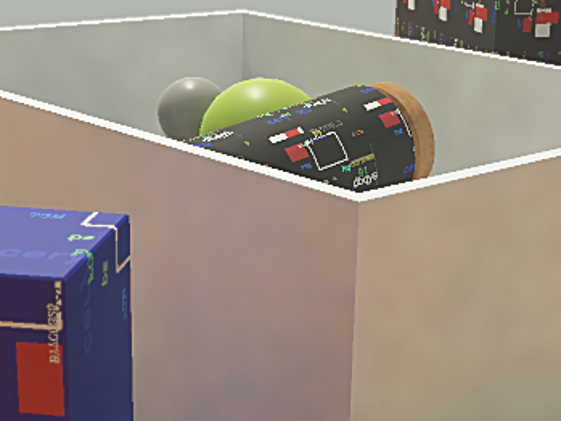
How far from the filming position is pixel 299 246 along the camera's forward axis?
45.8 cm

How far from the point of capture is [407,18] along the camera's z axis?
92.7cm

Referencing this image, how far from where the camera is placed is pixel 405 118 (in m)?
0.652

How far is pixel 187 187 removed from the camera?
0.499m

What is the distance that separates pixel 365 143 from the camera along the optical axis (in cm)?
62.6

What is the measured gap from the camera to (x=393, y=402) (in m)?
0.468

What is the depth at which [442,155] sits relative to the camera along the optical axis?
788mm

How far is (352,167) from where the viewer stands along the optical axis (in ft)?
2.031
